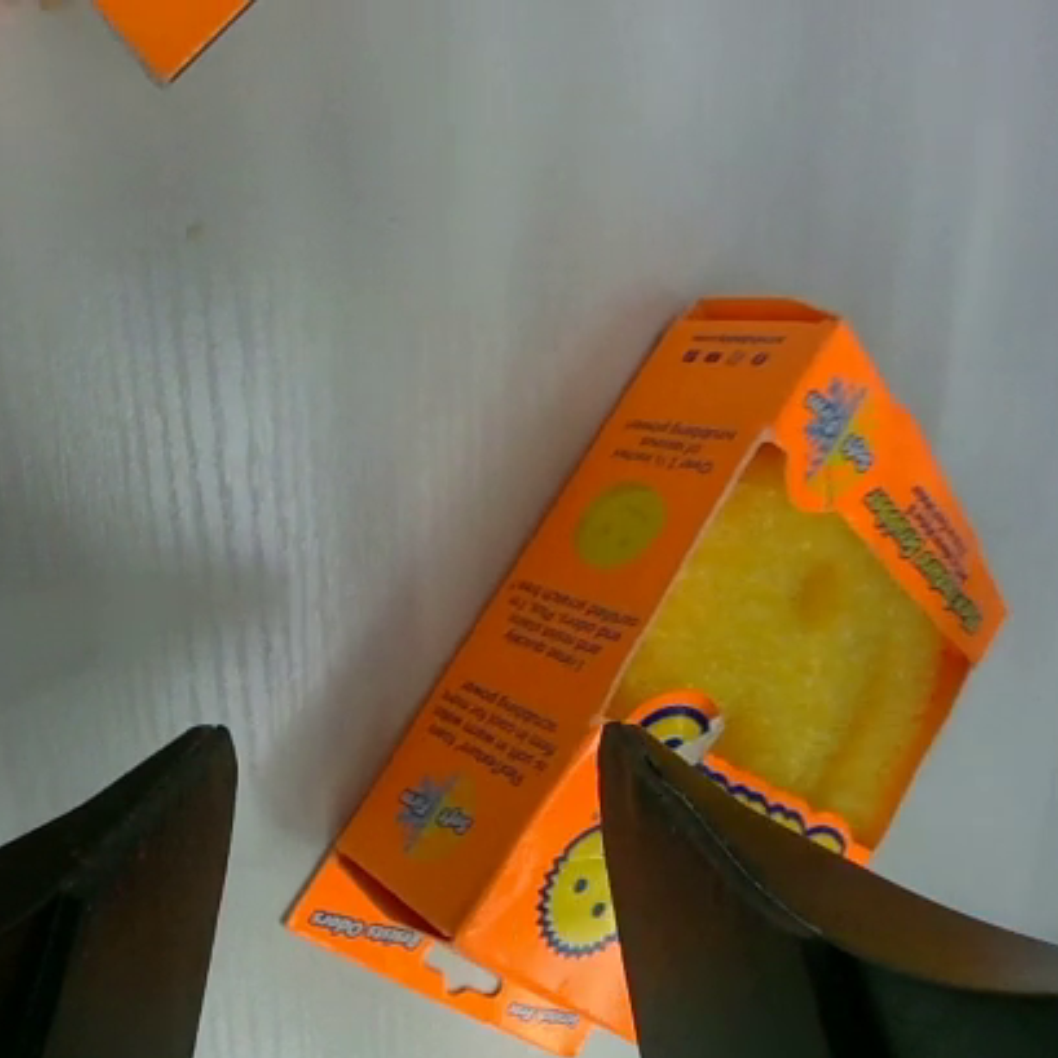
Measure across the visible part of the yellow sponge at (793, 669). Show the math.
Real size ≈ 5.1 cm
Endpoints: (744, 767), (859, 541)
Apparent size = √((859 − 744)² + (767 − 541)²) = 254 px
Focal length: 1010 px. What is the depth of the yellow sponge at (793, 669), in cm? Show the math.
Depth = focal length × real size ÷ apparent size = 1010 × 5.1 ÷ 254 = 20.3 cm
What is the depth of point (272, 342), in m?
0.167
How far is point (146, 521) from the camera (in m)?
0.163
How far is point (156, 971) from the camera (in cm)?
10.8
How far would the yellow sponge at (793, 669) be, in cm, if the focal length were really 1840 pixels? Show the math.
Depth = focal length × real size ÷ apparent size = 1840 × 5.1 ÷ 254 = 36.9 cm
